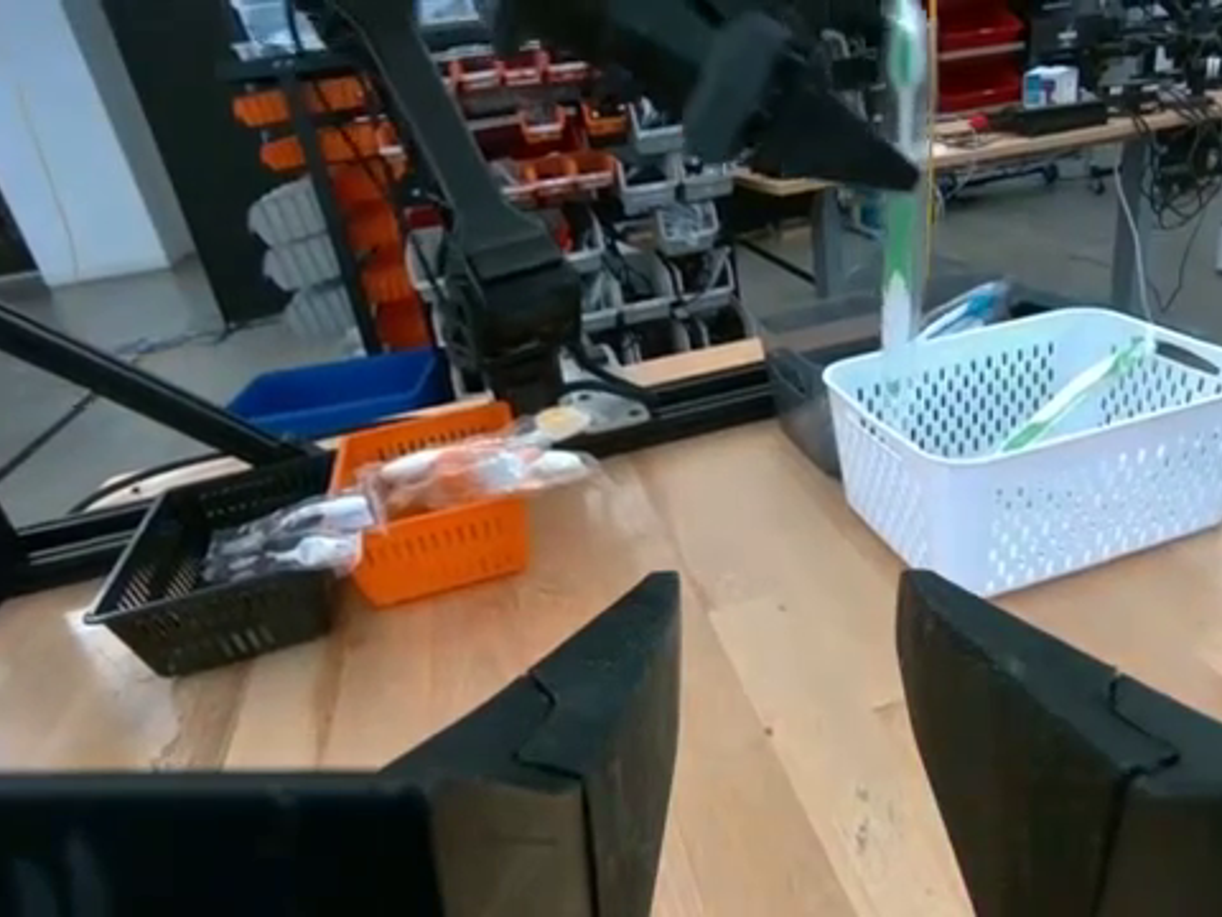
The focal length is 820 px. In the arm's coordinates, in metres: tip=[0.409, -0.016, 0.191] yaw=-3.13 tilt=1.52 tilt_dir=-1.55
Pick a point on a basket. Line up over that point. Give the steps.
Basket: pixel (1047, 447)
Spot straight below the gripper: below the image
Offset right in the image ~ 0.125 m
Offset up in the image ~ 0.241 m
Image right, in the arm's axes = (cos(yaw), sin(yaw)) = (cos(-3.13), sin(-3.13)) = (-1.000, -0.012)
Image up, in the arm's axes = (-sin(yaw), cos(yaw)) = (0.012, -1.000)
Move = offset right * image right + offset up * image up = 0.125 * (-1.000, -0.012) + 0.241 * (0.012, -1.000) = (-0.122, -0.242) m
Goal = tip + move = (0.409, -0.016) + (-0.122, -0.242) = (0.287, -0.258) m
Length of the move = sqrt((-0.122)**2 + (-0.242)**2) = 0.271 m
Already lined up (within 0.02 m)? 0.271 >= 0.02, so no
